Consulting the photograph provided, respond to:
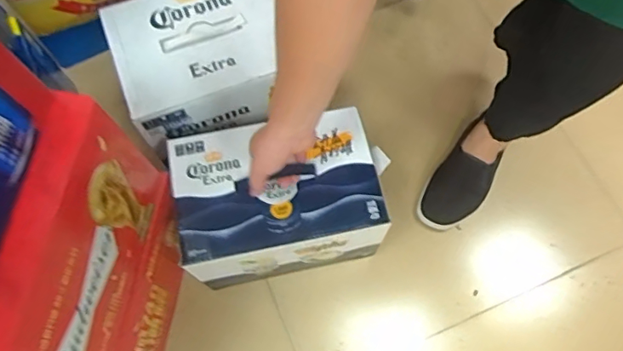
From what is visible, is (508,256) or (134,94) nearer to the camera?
(134,94)

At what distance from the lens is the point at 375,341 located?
2.568ft

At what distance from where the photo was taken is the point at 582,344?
784 mm

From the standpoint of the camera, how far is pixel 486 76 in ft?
3.19

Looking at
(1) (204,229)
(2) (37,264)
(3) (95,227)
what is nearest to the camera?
(2) (37,264)

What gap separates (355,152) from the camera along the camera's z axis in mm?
667

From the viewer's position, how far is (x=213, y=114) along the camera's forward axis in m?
0.71

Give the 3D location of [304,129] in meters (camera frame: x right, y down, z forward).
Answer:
(-0.008, -0.048, 0.509)

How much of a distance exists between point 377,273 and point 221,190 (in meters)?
0.33

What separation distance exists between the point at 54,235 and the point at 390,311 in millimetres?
546

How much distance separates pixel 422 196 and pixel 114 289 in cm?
53.5

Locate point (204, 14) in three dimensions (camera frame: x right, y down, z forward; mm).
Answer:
(-155, -234, 707)

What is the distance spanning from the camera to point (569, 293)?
0.82 m

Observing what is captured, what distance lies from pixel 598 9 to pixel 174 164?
51.6 centimetres

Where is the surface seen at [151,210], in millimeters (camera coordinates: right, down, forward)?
(-203, 45, 621)

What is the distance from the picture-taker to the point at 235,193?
64.7cm

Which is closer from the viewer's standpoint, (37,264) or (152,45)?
(37,264)

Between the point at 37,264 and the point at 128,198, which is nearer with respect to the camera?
the point at 37,264

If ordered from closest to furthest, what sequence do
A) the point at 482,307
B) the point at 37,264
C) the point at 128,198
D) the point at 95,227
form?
the point at 37,264, the point at 95,227, the point at 128,198, the point at 482,307

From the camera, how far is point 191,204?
2.113ft

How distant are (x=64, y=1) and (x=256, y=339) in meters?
0.65

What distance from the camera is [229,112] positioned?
72.3cm

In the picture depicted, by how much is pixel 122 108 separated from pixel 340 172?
611mm
